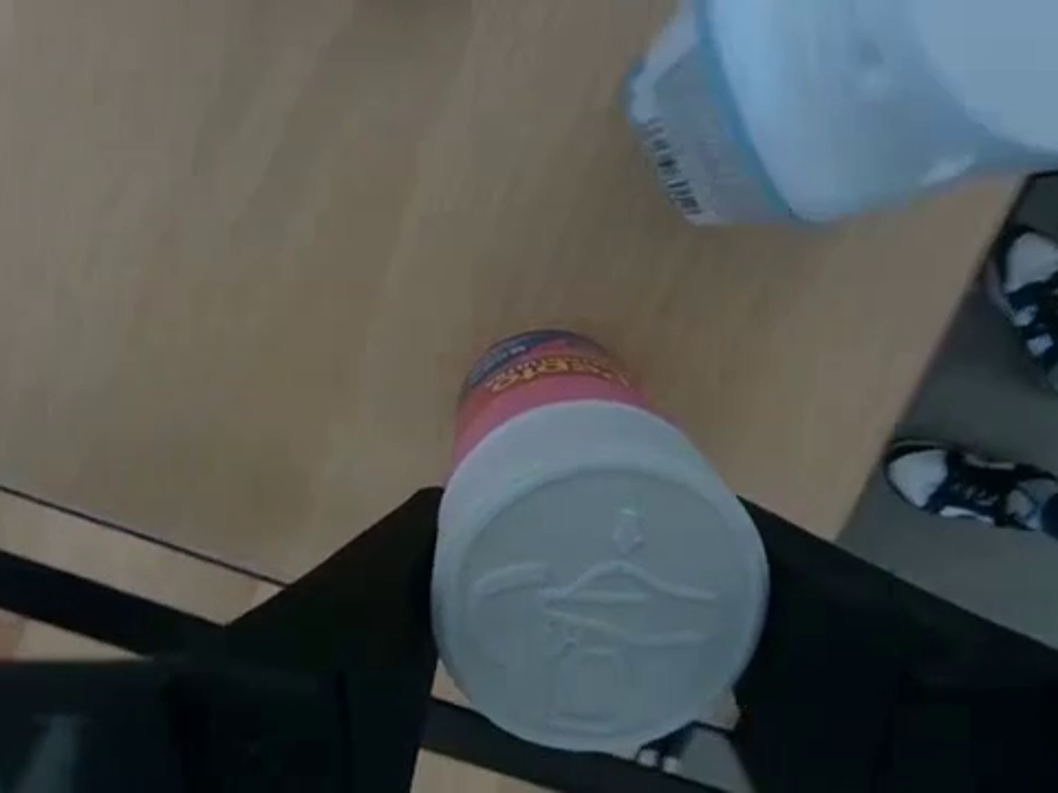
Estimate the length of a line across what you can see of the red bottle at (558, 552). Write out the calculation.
True size ≈ 3.8 cm
Opposite edges: (437, 541), (768, 572)
Size in the image = √((768 - 437)² + (572 - 541)²) = 332 px
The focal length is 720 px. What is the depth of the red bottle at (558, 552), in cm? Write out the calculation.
Distance from the camera = focal length × true size / size in the image = 720 × 3.8 / 332 = 8.2 cm
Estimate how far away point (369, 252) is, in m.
0.15
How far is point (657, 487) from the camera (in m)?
0.08
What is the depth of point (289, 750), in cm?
4.7
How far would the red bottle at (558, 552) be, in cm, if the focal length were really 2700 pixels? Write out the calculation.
Distance from the camera = focal length × true size / size in the image = 2700 × 3.8 / 332 = 30.9 cm
